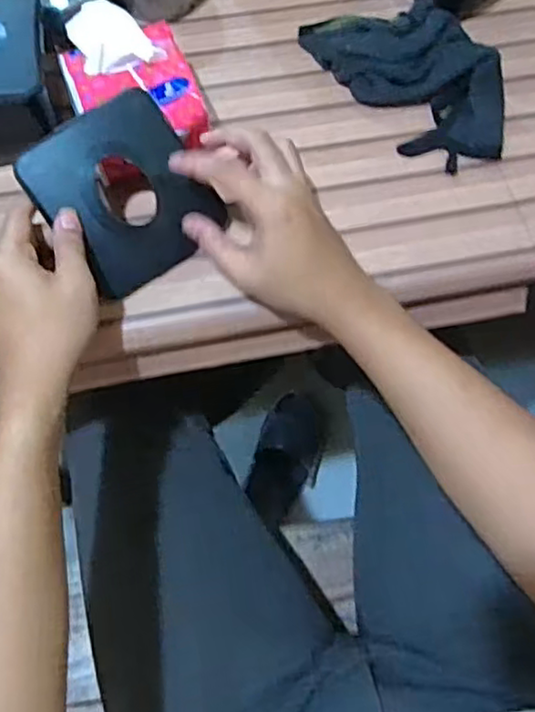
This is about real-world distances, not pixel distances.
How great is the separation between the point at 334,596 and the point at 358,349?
1.153ft

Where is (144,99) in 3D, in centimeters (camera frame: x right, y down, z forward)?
(-9.2, -19.4, 47.0)

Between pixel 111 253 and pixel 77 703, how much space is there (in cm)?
44.1

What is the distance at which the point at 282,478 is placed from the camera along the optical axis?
1137mm

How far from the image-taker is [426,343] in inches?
17.17

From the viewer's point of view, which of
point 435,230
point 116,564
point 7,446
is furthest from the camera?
point 116,564

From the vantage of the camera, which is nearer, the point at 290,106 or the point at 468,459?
the point at 468,459

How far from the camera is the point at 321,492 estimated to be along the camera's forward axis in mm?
1180

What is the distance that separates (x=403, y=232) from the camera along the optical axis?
0.511 m

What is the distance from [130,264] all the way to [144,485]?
0.206 metres

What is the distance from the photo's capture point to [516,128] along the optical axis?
21.80 inches

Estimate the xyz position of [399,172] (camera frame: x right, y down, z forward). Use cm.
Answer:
(11.1, -15.5, 53.2)

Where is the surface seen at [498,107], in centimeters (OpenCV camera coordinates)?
(20.1, -21.6, 54.3)

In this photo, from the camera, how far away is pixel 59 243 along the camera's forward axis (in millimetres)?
451

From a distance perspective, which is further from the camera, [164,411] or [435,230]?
[164,411]

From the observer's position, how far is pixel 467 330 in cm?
123.7

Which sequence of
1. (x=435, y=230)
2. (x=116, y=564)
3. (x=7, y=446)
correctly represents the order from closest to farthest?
1. (x=7, y=446)
2. (x=435, y=230)
3. (x=116, y=564)

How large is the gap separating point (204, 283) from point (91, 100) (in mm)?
169

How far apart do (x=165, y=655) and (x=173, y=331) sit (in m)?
0.253

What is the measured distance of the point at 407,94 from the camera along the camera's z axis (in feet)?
1.785

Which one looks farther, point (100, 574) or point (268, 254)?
point (100, 574)

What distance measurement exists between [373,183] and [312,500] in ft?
2.473

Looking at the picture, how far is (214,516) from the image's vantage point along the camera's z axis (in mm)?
611
